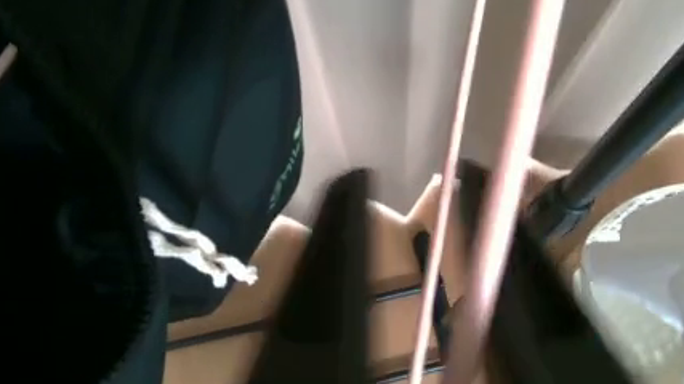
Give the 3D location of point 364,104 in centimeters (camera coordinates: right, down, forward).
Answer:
(3.4, -12.9, 77.8)

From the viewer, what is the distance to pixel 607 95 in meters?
0.877

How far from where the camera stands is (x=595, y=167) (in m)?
0.284

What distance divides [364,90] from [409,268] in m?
0.543

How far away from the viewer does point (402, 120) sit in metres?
0.796

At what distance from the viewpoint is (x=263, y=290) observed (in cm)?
117.0

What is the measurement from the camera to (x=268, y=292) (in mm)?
1164

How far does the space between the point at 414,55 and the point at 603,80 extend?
0.389 meters

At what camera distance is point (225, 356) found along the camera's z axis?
1.130 meters

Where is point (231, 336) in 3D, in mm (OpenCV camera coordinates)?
(-238, 313, 1144)

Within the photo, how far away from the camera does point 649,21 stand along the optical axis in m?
0.697

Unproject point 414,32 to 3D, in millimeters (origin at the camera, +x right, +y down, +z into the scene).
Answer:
(84, -184, 605)

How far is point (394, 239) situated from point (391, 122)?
1.477ft

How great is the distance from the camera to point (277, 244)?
1188 mm

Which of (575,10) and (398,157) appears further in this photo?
(398,157)

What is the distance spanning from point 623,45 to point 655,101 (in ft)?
2.040

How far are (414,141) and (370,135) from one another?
0.246 feet

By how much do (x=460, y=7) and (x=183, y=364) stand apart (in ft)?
3.016

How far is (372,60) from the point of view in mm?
661
